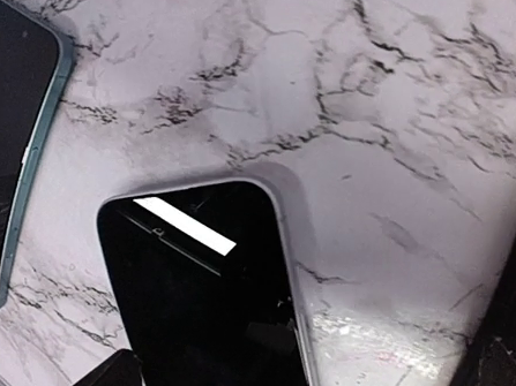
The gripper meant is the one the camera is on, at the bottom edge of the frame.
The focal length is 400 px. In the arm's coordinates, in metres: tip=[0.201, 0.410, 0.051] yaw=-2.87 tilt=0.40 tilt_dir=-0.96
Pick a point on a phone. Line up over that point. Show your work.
Phone: pixel (15, 68)
Where the gripper would land: (326, 316)
Gap right in the image ≈ -0.125 m
Gap up in the image ≈ 0.095 m
Image right, in the arm's axes = (cos(yaw), sin(yaw)) = (cos(-2.87), sin(-2.87)) = (-0.963, -0.268)
Image up, in the arm's axes = (-sin(yaw), cos(yaw)) = (0.268, -0.963)
Move = gap right · image right + gap up · image up = -0.125 · (-0.963, -0.268) + 0.095 · (0.268, -0.963) = (0.146, -0.058) m
Goal = tip + move = (0.201, 0.410) + (0.146, -0.058) = (0.347, 0.352) m
Distance to move = √(0.146² + (-0.058)²) = 0.157 m
Lined up to begin with (within 0.02 m)? 0.157 ≥ 0.02, so no
